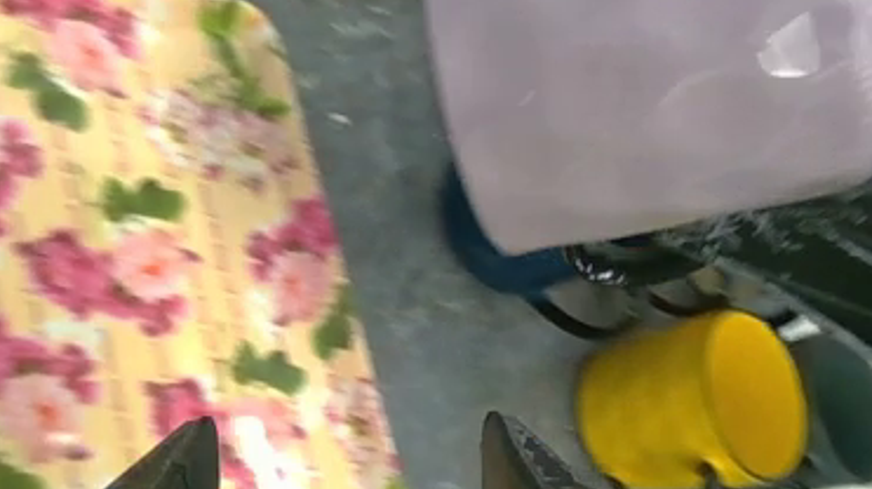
1. Does the yellow mug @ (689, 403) measure under 0.12 metres across?
yes
2. The yellow mug is fixed in place; which horizontal direction should the rectangular pink-and-yellow floral tray @ (43, 205) be shifted to reach it?
right
3. Is the rectangular pink-and-yellow floral tray @ (43, 205) located up or down from the yellow mug, as seen in the picture?
up
